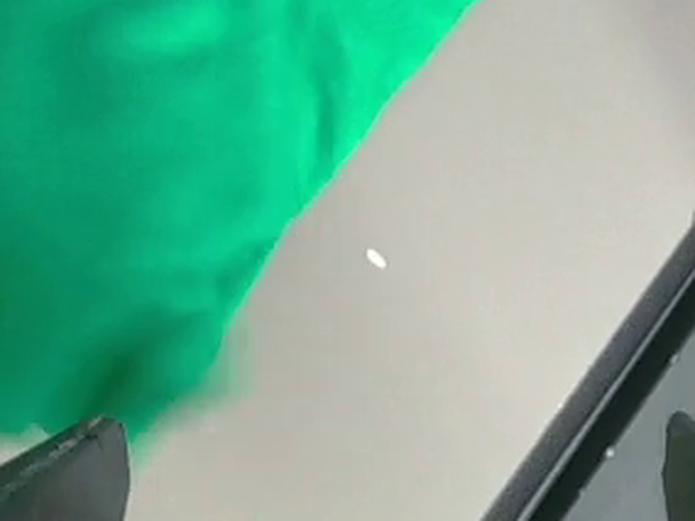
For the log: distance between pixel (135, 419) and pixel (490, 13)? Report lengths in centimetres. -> My estimate is 17.6 cm.
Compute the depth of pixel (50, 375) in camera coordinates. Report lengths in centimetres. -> Pixel (50, 375) sits about 25.5 cm away.
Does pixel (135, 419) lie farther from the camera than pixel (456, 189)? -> Nope
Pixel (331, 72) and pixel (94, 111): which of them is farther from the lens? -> Pixel (331, 72) is more distant.
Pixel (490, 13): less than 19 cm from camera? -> Nope
